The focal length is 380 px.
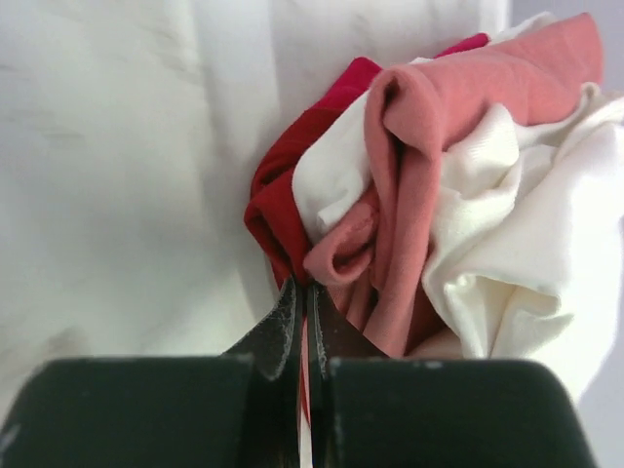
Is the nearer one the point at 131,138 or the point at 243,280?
the point at 131,138

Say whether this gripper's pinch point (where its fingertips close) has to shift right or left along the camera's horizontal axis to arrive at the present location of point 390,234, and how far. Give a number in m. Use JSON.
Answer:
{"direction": "right", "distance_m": 0.031}

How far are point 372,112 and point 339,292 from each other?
67 millimetres

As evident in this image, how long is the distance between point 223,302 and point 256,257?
0.079ft

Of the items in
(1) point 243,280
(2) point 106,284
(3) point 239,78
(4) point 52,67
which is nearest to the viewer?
(4) point 52,67

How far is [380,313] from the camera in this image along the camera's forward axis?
14.7 centimetres

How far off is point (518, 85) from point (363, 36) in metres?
0.080

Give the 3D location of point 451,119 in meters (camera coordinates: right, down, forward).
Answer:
(0.050, -0.041, 0.135)

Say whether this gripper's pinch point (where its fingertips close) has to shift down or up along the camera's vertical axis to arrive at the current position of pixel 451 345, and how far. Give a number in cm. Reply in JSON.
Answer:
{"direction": "down", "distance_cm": 2.6}

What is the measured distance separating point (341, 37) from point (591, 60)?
0.431 ft

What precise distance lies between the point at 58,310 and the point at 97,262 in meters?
0.017

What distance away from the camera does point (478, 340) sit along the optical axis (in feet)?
0.494

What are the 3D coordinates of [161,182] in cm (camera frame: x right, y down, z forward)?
(-5.1, -1.8, 13.0)

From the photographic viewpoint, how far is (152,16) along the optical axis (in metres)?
0.118

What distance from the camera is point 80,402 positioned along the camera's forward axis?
0.032m

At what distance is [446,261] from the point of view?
145 mm

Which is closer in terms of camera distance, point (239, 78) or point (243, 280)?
point (239, 78)

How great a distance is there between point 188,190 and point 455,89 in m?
0.102

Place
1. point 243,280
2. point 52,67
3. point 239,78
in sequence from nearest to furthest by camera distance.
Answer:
1. point 52,67
2. point 239,78
3. point 243,280

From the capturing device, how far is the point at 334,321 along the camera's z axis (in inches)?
3.91

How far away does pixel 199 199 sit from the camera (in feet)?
0.465

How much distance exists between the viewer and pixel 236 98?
5.74 inches

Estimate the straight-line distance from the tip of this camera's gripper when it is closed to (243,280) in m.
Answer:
0.032

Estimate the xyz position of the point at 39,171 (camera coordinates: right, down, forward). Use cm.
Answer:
(-7.4, -1.7, 10.3)

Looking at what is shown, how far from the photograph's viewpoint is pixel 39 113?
101 mm

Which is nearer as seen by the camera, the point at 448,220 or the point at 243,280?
the point at 448,220

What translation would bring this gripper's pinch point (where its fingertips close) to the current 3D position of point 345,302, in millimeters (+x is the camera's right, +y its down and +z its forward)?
(16, 6, 4)
